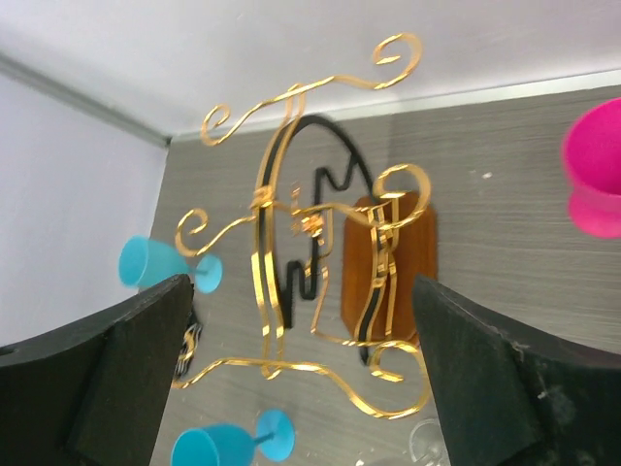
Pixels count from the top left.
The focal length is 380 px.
The image puts the point at (x=293, y=237) at a depth of 65.2 cm.
The offset in depth of the point at (x=329, y=50) relative to the point at (x=613, y=284) is 11.5 cm.
Between the point at (x=590, y=301) and the point at (x=329, y=50), the distance is 44.0 cm.
Measured in 3D, the distance from the point at (x=101, y=38) to the point at (x=230, y=392) is 60.7 cm.
The camera is separated from the point at (x=230, y=392) by 66.0 cm.
The point at (x=576, y=432) appears at a camera distance of 6.2 cm.
